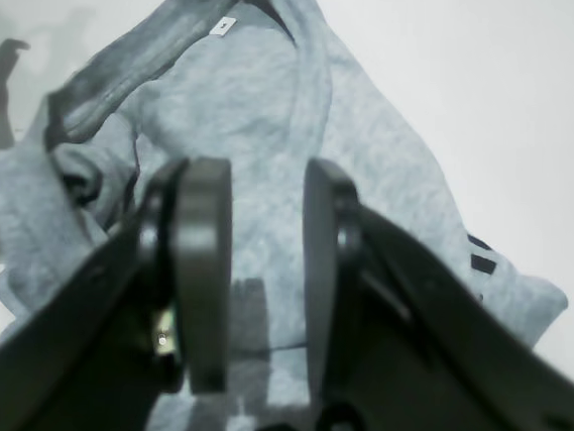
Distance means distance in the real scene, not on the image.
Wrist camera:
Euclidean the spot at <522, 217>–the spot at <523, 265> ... 2.5 cm
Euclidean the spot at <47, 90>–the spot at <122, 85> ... 4.9 cm
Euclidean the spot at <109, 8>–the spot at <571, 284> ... 28.6 cm
